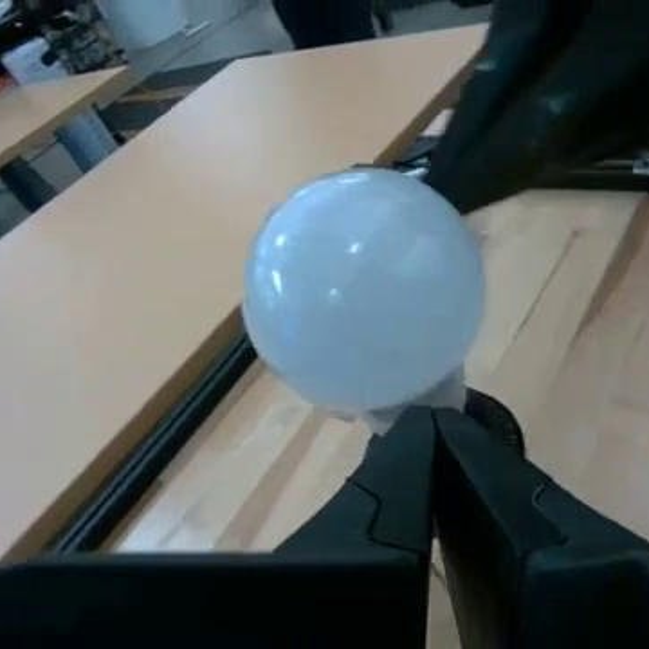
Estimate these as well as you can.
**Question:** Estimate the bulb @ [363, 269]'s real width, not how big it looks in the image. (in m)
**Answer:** 0.053 m

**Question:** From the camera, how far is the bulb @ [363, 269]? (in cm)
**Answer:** 12.2 cm

